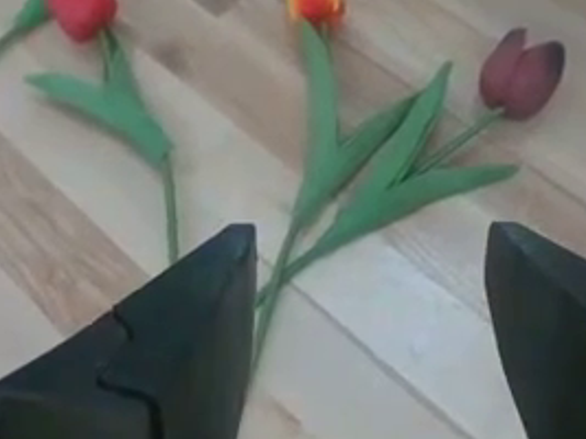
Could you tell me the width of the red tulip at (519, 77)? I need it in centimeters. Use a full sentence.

In reality, the red tulip at (519, 77) is 3.6 centimeters wide.

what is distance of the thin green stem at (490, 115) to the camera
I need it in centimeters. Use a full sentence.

From where the picture was taken, the thin green stem at (490, 115) is about 37.6 centimeters away.

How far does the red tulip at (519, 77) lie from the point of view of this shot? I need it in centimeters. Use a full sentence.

The red tulip at (519, 77) sits 35.1 centimeters from the camera.

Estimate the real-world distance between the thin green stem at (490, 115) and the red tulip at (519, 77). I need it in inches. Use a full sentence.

A string stretched from the thin green stem at (490, 115) to the red tulip at (519, 77) would measure 1.3 inches.

